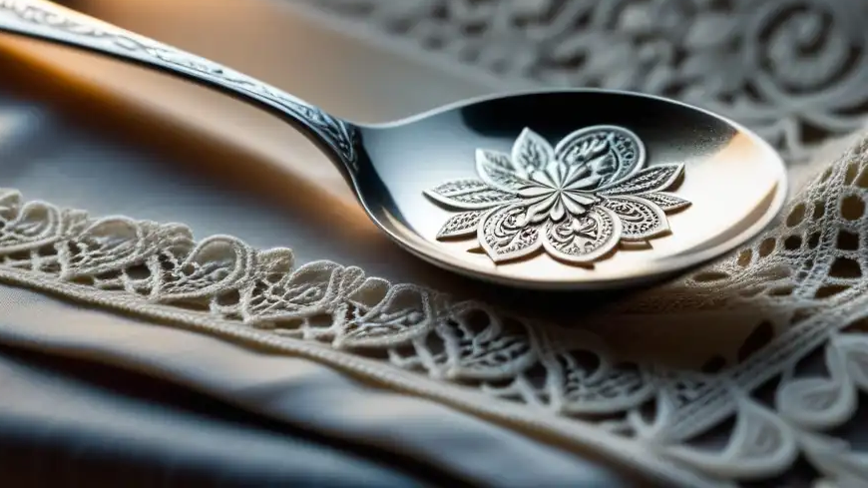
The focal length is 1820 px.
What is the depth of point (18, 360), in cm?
23.3
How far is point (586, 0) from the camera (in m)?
0.314
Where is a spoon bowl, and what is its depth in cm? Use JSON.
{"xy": [559, 257], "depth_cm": 24.0}
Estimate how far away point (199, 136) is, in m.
0.280
